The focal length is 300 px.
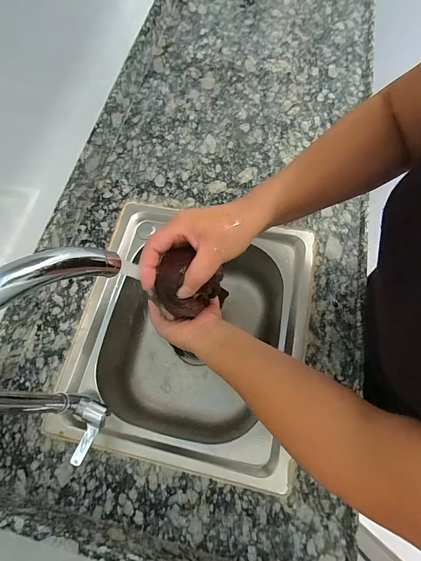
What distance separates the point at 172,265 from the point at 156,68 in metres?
0.675

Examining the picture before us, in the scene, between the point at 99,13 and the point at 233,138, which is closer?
the point at 233,138

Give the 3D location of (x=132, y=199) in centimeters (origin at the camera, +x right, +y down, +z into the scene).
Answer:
(-15.5, -16.0, 59.7)

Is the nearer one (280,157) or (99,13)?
(280,157)

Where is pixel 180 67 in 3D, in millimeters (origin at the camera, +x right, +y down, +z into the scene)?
(-75, -523, 738)

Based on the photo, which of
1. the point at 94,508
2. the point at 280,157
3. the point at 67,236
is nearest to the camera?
the point at 94,508

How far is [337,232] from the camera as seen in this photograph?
0.548 meters

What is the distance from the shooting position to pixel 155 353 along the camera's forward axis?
637mm

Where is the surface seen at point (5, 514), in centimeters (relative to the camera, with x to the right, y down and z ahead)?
(-24.9, 28.5, 36.6)

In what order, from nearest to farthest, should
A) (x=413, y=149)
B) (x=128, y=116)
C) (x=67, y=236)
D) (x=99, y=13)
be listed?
(x=413, y=149)
(x=67, y=236)
(x=128, y=116)
(x=99, y=13)

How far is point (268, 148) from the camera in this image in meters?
0.628

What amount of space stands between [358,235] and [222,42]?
610 mm

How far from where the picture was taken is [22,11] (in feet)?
3.228

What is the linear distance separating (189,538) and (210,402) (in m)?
0.223

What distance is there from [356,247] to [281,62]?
50.6 centimetres

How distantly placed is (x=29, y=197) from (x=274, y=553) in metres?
0.746

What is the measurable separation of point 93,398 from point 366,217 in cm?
56.2

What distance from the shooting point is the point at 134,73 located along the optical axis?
0.687 m

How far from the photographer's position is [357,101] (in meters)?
0.659

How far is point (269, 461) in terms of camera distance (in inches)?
16.87

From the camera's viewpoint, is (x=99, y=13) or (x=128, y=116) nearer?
(x=128, y=116)

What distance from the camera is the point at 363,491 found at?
0.223 metres

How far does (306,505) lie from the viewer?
0.400 metres
